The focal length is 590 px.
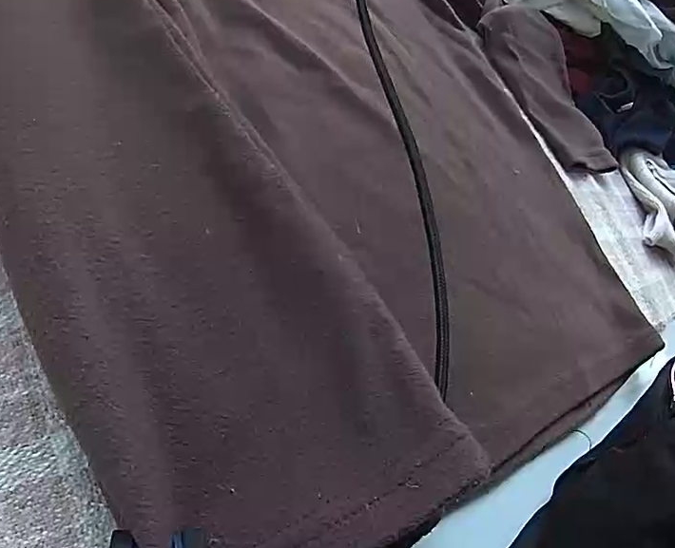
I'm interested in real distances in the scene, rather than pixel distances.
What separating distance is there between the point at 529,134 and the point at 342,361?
1.017 ft

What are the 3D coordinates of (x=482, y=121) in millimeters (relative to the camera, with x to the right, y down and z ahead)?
(98, -100, 366)

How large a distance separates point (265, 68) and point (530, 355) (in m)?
0.175

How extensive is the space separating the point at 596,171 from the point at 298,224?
40.5cm

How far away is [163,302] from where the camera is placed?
0.145 meters

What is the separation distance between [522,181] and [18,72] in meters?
0.290

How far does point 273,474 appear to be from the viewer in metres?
0.137

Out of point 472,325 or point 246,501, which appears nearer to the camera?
point 246,501

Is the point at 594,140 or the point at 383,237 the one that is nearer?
the point at 383,237

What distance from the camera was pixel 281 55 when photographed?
0.862 ft

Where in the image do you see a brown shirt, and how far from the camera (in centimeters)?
[227, 152], 17.9 centimeters

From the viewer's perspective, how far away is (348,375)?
0.522 feet

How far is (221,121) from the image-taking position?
0.183 metres

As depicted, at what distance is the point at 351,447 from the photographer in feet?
0.491

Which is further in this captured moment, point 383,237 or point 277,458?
point 383,237

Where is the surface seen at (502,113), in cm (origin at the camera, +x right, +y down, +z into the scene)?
(12.1, -11.5, 39.7)

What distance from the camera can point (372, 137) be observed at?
27.1 cm

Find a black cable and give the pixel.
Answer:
(408, 133)

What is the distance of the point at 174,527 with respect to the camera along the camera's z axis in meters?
0.111
